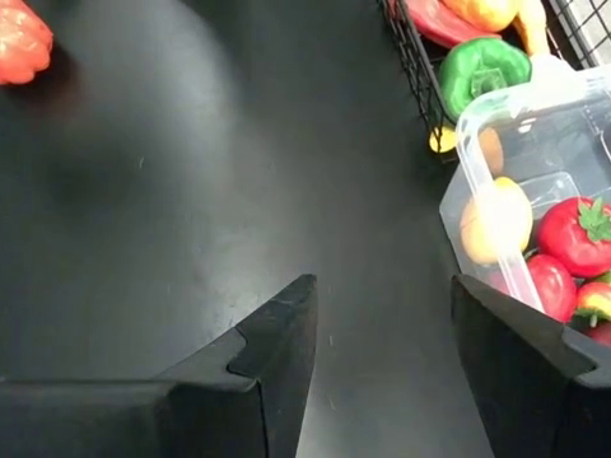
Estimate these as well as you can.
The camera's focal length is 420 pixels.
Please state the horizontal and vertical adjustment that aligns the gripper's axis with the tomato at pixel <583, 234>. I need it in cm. right by 17 centimeters, down by 7 centimeters
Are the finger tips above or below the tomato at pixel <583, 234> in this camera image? below
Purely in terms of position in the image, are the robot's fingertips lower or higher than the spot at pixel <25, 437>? higher
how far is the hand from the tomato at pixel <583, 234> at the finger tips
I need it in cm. approximately 28 centimeters
